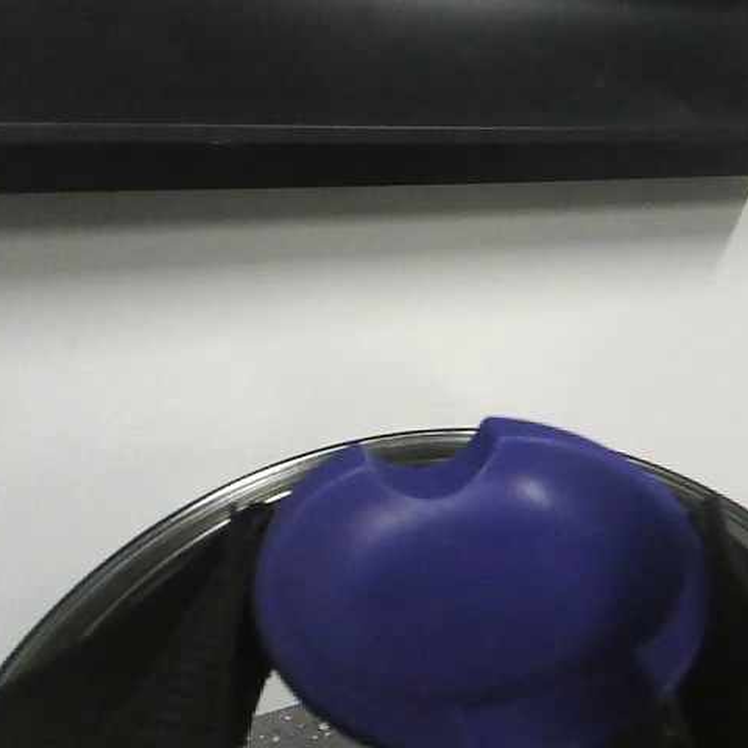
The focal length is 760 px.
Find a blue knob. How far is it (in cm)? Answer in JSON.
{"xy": [502, 596], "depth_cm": 9.0}
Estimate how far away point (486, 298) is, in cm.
42.0
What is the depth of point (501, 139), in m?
0.318
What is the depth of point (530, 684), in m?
0.081
